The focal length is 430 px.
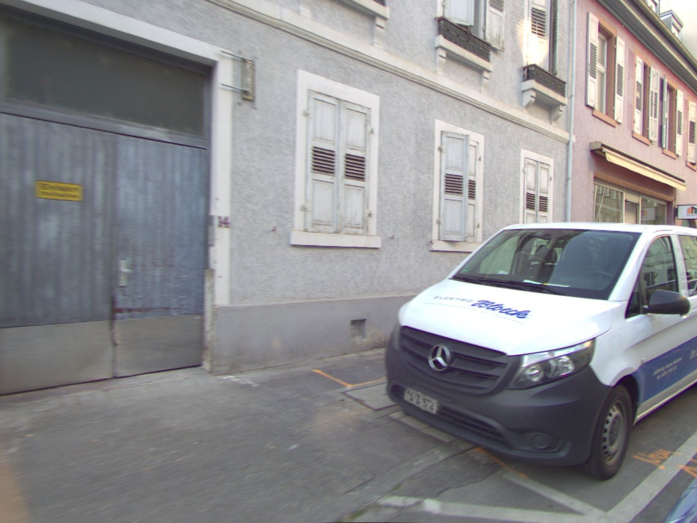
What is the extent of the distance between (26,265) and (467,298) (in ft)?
12.9

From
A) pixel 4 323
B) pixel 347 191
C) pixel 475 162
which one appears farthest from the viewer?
pixel 475 162

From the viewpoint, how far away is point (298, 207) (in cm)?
554

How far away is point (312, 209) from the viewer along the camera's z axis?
565cm

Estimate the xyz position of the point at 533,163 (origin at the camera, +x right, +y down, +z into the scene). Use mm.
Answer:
(3880, -1979, 8873)

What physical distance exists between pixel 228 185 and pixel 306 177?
41.0 inches

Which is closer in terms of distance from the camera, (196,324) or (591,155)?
(196,324)

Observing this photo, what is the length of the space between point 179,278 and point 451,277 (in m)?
2.96

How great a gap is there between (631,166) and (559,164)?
4045mm

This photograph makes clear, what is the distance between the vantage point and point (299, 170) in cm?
553

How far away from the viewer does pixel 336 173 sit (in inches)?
230

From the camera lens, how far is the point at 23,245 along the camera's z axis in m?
4.03

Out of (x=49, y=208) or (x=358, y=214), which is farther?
(x=358, y=214)

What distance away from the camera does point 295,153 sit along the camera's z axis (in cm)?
545

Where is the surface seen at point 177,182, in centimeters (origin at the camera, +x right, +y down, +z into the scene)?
(-187, -84, 483)

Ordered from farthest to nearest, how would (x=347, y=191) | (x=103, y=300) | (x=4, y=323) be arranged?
(x=347, y=191) > (x=103, y=300) > (x=4, y=323)

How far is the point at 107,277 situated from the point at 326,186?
2.75 m

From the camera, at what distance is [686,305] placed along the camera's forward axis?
323 cm

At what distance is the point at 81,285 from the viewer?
4.31 meters

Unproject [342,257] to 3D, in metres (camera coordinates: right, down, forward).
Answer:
(-0.08, -0.05, 5.94)

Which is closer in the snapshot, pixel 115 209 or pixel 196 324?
pixel 115 209

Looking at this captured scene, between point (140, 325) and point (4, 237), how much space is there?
4.56ft

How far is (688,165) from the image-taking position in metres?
15.5
